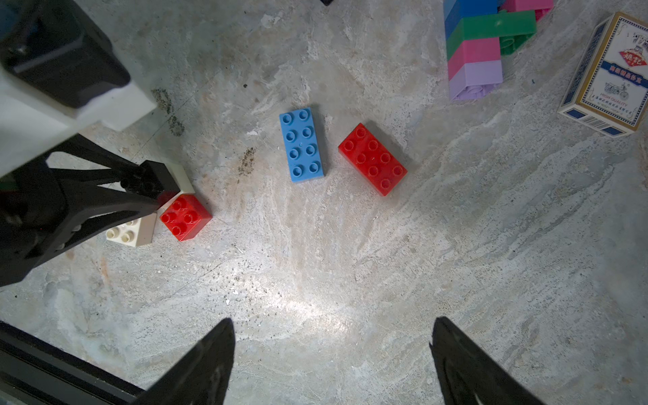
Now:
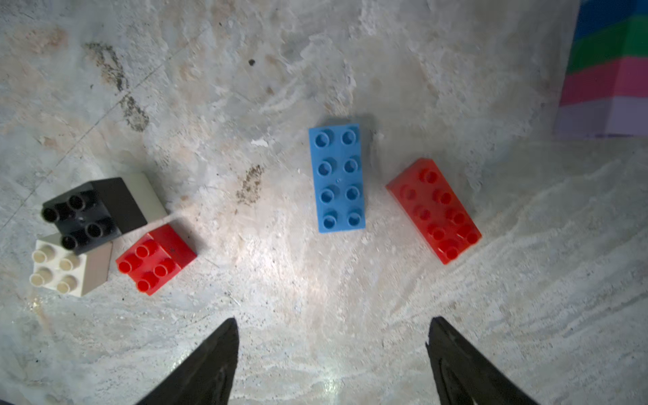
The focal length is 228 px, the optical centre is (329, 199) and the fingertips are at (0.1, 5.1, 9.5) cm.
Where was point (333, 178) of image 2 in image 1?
[297, 143]
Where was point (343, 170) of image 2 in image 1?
[302, 136]
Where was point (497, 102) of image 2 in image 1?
[405, 85]
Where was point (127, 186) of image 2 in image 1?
[167, 168]
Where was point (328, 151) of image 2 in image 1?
[291, 125]
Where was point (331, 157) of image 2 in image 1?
[294, 129]
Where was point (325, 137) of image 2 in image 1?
[289, 116]
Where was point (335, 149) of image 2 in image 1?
[296, 123]
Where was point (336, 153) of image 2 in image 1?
[297, 125]
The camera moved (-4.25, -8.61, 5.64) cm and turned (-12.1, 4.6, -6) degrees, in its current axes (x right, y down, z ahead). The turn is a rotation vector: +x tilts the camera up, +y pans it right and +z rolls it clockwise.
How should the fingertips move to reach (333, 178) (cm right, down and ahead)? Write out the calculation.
In image 1: (297, 143)
Lens distortion: small
With the camera's turn undone = (297, 143) rotated by (12.1, -4.6, 6) degrees = (284, 83)
Disparity in y = 83 - 178 = -95 px
Pixels from centre = 83 - 199 = -116 px
Depth = (focal length × move down - pixels from centre × move ahead) / disparity = (228 × (-8.61) - (-116) × 5.64) / (-95) = (-1963.08 - (-654.24)) / (-95) = -1308.84 / (-95) = 13.8 cm
Right of the camera = (x - centre x) × depth / focal length = (333 - 329) × 13.8 / 228 = 0.2 cm
Down from the camera = (y - centre y) × depth / focal length = (178 - 199) × 13.8 / 228 = -1.3 cm
Offset = (right, down, depth) - fingertips = (0.2, -1.3, 13.8) - (0.1, 5.1, 9.5) = (0.1, -6.4, 4.3) cm
If I closed now, would that point be between the fingertips? no
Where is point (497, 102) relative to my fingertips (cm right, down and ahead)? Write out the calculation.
In image 1: (405, 85)
Lens distortion: small
With the camera's turn undone = (405, 85) rotated by (12.1, -4.6, 6) degrees = (409, 30)
Disparity in x = 409 - 497 = -88 px
Pixels from centre = 409 - 329 = 80 px
Depth = (focal length × move right - pixels from centre × move ahead) / disparity = (228 × (-4.25) - 80 × 5.64) / (-88) = (-969 - 451.2) / (-88) = -1420.2 / (-88) = 16.1 cm
Right of the camera ≈ 11.9 cm
Down from the camera ≈ -6.4 cm
Offset = (right, down, depth) - fingertips = (11.9, -6.4, 16.1) - (0.1, 5.1, 9.5) = (11.8, -11.5, 6.6) cm
If I closed now, would that point be between the fingertips? no
